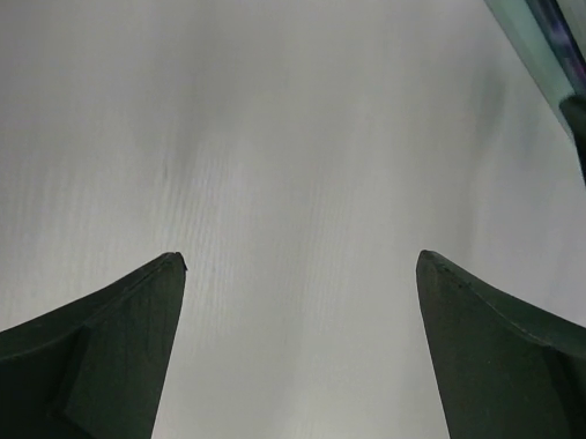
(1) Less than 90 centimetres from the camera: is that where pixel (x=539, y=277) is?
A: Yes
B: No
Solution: A
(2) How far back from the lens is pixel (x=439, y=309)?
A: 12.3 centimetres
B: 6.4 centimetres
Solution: A
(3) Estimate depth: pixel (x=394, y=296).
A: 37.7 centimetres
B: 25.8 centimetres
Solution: A
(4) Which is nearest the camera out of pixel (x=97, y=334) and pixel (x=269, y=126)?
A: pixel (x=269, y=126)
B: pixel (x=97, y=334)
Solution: B
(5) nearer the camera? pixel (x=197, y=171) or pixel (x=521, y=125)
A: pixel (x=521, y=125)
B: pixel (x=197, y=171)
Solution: B
